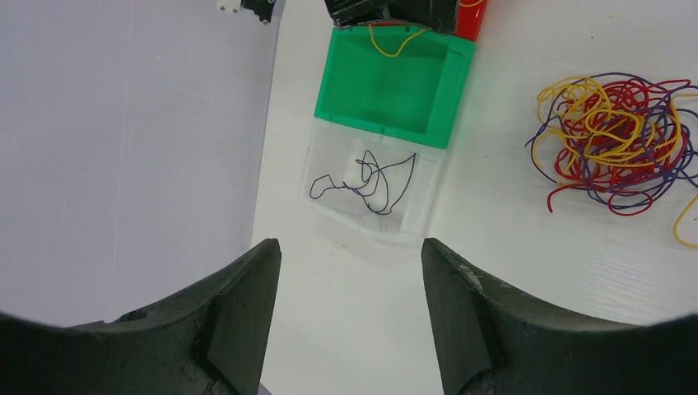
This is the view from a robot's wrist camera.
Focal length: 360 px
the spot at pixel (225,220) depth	704 mm.
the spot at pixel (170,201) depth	624 mm.
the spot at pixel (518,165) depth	383 mm.
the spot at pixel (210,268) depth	702 mm.
